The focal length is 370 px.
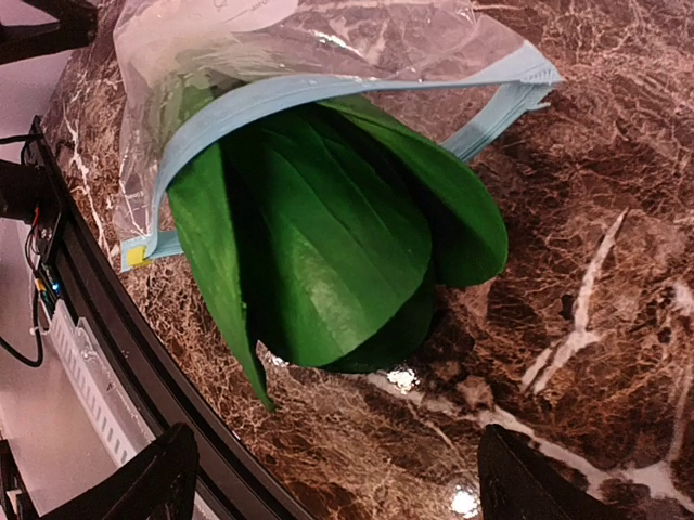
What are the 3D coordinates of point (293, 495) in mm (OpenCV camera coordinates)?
(-21, 112, 152)

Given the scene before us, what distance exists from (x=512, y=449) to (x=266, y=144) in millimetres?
96

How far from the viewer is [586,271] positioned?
107 millimetres

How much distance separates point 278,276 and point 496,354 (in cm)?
8.4

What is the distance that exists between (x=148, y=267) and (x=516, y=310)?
20.5 cm

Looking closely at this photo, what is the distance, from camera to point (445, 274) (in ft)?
0.394

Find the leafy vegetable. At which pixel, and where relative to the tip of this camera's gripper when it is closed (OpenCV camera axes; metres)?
(324, 238), offset (-0.003, -0.057, -0.014)

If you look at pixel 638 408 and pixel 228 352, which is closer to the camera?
pixel 638 408

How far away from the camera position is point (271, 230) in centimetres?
8.4

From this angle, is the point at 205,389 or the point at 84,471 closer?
the point at 205,389

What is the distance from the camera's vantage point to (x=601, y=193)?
106mm

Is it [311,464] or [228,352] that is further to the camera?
[228,352]

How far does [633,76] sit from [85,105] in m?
0.441

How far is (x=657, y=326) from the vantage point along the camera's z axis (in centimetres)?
9.3

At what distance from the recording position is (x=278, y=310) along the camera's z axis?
0.085 meters

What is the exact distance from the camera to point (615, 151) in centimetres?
10.4

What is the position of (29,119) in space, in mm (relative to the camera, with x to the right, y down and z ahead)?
(-484, -222, 416)

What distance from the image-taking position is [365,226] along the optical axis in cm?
8.0
